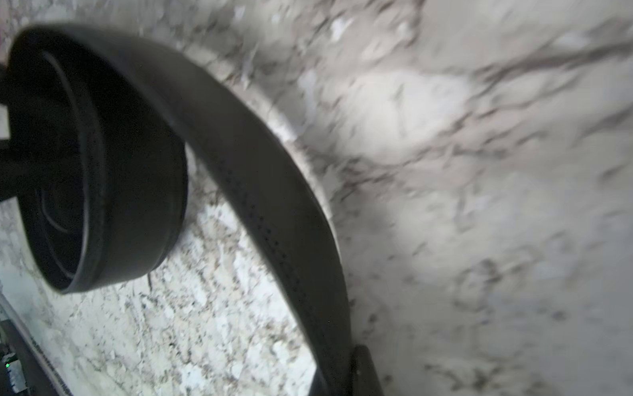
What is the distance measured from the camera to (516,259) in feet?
0.22

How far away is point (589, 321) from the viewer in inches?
2.29

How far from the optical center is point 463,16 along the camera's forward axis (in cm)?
7.1

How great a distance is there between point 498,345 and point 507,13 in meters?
0.08

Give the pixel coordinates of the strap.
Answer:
[276,205]

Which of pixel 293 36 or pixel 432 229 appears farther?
pixel 293 36

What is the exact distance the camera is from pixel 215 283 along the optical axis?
141 millimetres

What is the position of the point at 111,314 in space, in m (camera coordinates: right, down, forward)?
(-0.159, 0.085, 0.219)

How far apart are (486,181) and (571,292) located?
0.105 feet

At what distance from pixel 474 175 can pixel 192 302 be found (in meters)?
0.15

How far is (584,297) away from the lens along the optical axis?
0.193 ft

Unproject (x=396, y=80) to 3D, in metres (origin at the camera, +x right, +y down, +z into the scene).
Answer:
(0.025, -0.033, 0.082)

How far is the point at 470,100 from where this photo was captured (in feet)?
0.23

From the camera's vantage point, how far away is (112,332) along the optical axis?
221 mm

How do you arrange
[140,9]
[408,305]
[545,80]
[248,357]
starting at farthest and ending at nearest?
1. [140,9]
2. [248,357]
3. [408,305]
4. [545,80]

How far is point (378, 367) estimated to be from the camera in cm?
9.1

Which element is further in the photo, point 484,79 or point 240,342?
point 240,342
